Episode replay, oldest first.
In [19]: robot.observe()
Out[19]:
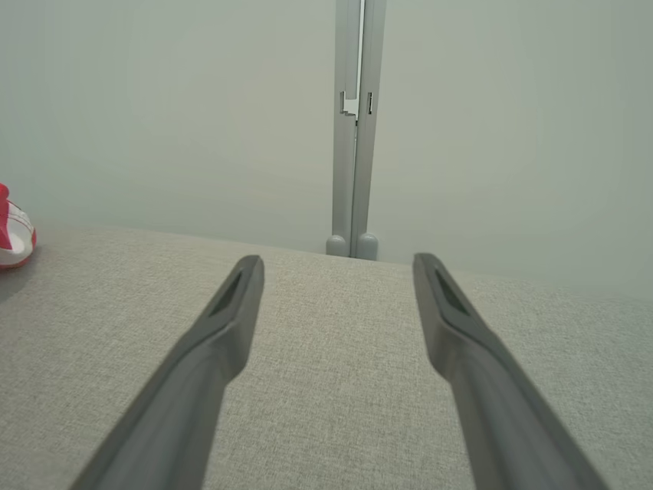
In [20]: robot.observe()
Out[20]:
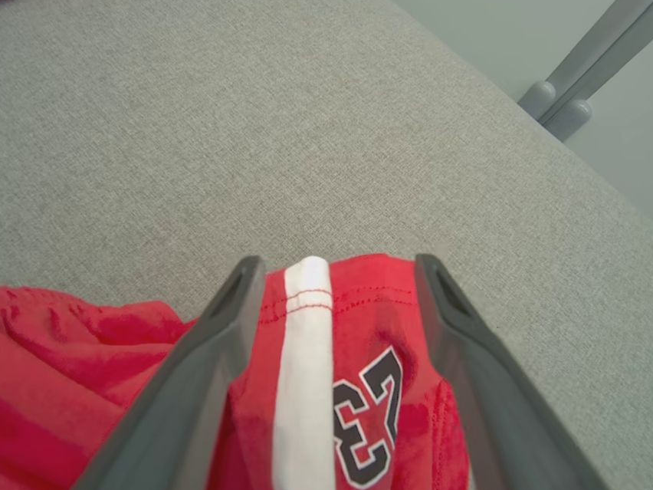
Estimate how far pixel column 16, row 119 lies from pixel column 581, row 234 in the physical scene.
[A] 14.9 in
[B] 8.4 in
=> A
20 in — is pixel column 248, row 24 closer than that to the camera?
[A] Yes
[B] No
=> A
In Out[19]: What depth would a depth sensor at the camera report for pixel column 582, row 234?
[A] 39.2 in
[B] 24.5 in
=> B
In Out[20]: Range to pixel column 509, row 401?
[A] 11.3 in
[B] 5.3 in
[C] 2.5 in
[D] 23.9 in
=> C
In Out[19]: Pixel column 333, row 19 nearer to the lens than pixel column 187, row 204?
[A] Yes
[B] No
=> A
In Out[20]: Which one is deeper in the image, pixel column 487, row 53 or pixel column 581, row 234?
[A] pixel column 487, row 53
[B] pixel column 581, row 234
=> A
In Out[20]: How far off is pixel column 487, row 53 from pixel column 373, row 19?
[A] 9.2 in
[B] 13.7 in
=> B
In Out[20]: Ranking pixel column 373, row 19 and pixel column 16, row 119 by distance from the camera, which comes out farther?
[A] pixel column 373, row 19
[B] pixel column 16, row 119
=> A
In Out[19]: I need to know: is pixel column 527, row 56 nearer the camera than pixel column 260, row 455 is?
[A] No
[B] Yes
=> A
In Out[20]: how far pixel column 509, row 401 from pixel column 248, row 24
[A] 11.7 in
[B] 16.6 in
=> A
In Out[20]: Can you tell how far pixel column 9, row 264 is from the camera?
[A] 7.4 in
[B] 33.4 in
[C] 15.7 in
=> A
